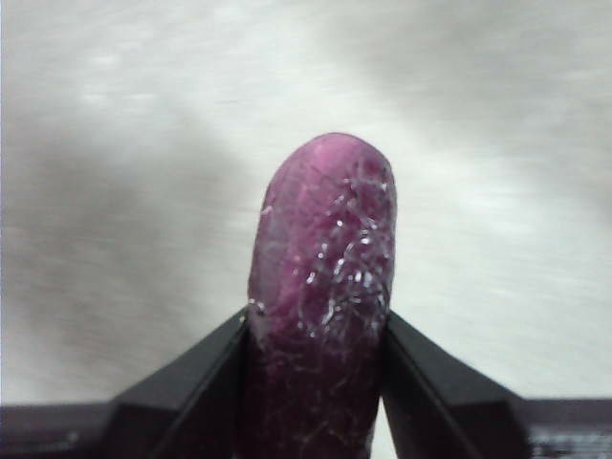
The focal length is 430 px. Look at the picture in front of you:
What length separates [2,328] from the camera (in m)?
0.264

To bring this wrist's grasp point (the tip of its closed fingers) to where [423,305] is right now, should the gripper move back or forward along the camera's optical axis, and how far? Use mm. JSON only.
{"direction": "forward", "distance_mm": 167}

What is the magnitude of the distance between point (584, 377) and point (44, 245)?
0.370m

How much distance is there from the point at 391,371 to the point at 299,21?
1.040 ft

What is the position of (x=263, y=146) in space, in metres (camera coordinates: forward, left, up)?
(0.318, 0.037, 0.061)

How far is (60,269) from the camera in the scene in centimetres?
27.7

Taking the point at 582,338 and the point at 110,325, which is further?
the point at 582,338

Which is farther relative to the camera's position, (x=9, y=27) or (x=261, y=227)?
(x=9, y=27)

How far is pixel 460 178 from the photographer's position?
1.072 feet

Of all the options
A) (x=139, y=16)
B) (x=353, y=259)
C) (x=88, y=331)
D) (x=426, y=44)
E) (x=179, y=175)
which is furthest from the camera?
(x=426, y=44)

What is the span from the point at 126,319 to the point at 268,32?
238mm

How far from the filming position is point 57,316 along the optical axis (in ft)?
0.884

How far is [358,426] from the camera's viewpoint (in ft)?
0.337

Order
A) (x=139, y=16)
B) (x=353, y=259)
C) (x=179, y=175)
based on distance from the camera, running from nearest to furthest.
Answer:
(x=353, y=259)
(x=179, y=175)
(x=139, y=16)

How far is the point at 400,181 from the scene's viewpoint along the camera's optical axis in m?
0.322

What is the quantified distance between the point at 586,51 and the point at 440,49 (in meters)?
0.117

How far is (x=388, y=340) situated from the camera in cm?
10.9

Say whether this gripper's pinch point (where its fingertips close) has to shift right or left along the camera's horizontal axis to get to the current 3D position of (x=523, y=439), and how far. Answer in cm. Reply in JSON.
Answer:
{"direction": "right", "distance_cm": 2.7}

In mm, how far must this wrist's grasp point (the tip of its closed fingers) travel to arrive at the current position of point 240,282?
163

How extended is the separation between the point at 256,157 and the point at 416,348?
23.8 cm

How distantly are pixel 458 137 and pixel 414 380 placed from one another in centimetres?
27.9

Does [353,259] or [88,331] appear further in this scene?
[88,331]

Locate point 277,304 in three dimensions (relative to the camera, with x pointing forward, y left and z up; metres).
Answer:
(0.100, 0.008, -0.017)

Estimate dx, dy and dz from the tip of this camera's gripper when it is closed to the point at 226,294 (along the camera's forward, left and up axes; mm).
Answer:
(152, 57, -15)

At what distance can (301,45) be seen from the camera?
0.345m

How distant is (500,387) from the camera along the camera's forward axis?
0.083 metres

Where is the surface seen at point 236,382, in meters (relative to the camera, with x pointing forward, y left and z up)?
(0.110, 0.019, -0.039)
